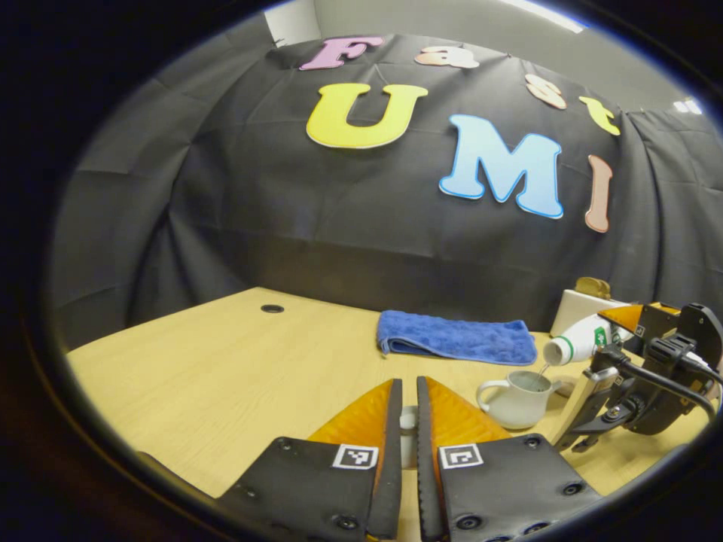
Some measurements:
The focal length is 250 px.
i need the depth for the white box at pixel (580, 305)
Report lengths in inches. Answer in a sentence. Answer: From the viewpoint of this photo, the white box at pixel (580, 305) is 18.5 inches away.
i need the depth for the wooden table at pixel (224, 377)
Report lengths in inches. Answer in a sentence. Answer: From the viewpoint of this photo, the wooden table at pixel (224, 377) is 10.5 inches away.
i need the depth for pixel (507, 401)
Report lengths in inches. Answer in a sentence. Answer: From the viewpoint of this photo, pixel (507, 401) is 8.1 inches away.
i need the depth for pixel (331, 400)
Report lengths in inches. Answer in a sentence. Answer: From the viewpoint of this photo, pixel (331, 400) is 10.6 inches away.
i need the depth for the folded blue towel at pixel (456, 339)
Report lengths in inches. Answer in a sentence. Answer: From the viewpoint of this photo, the folded blue towel at pixel (456, 339) is 18.0 inches away.
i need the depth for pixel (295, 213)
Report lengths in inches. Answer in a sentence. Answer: From the viewpoint of this photo, pixel (295, 213) is 26.1 inches away.
